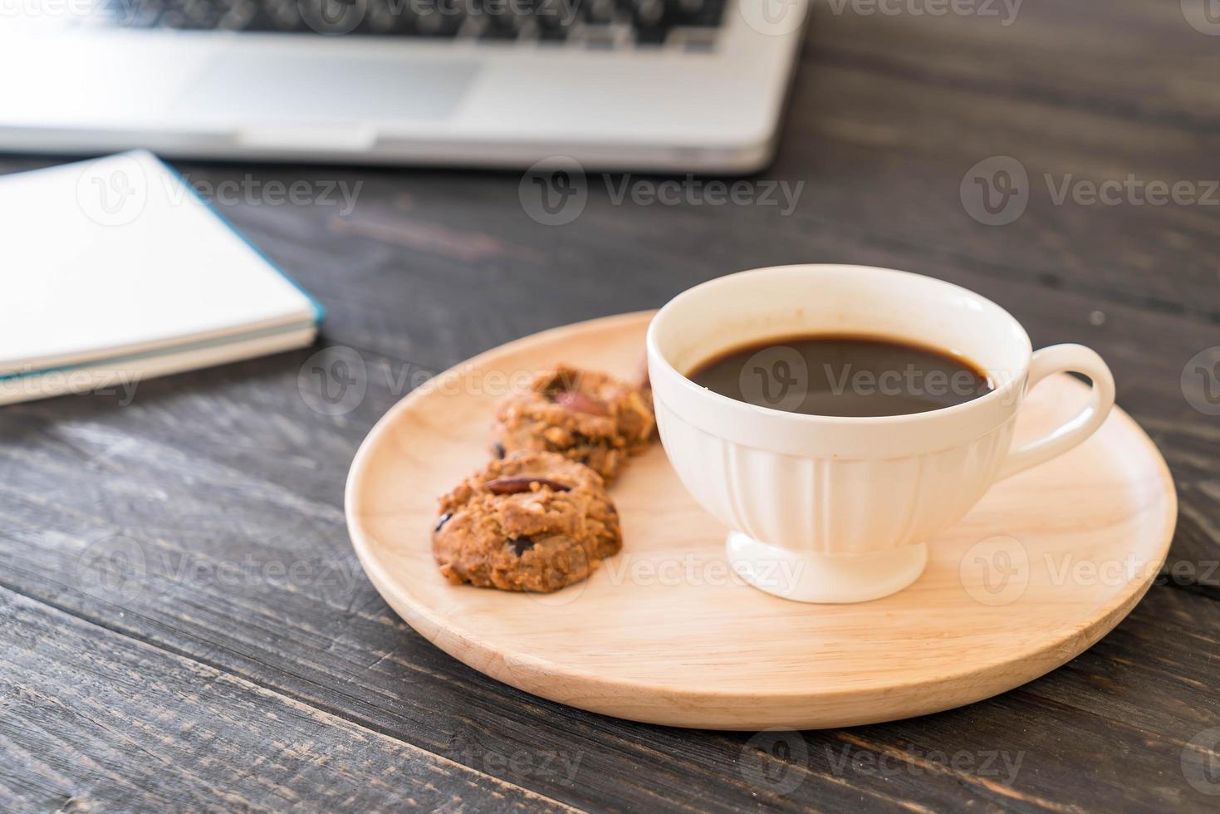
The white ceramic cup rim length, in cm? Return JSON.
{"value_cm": 8.6}
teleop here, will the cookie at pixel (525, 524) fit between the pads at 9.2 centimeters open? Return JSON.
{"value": true}
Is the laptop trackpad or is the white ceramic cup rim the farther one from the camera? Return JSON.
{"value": "laptop trackpad"}
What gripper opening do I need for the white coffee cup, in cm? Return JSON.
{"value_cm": 10.7}
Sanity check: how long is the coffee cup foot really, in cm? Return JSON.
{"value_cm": 4.6}
